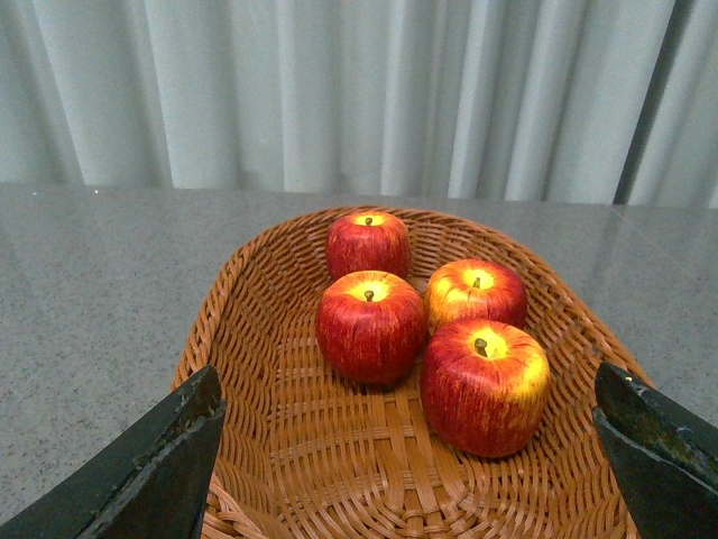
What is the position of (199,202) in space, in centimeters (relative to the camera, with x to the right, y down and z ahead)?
(-22.1, -10.2, 61.9)

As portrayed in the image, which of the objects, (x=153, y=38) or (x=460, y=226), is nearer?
(x=460, y=226)

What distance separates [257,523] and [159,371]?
0.626 ft

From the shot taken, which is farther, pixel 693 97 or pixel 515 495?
pixel 693 97

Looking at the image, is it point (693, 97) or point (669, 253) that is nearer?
point (669, 253)

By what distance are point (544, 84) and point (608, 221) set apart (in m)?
0.199

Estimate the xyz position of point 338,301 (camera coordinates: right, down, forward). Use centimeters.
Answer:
(-1.3, 1.5, 27.5)

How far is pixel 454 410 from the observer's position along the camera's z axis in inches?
8.88

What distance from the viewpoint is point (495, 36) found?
0.552m

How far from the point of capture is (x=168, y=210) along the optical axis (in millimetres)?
590

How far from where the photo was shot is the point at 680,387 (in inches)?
12.51

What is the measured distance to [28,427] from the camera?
0.898 ft

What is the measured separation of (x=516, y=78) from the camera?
0.594 meters

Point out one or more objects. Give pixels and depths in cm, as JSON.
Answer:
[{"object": "apples", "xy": [370, 327], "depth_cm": 26.1}]

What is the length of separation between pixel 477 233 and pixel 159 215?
40.6 centimetres

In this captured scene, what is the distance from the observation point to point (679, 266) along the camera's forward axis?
0.481m

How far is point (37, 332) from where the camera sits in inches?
14.03

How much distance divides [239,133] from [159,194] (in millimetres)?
146
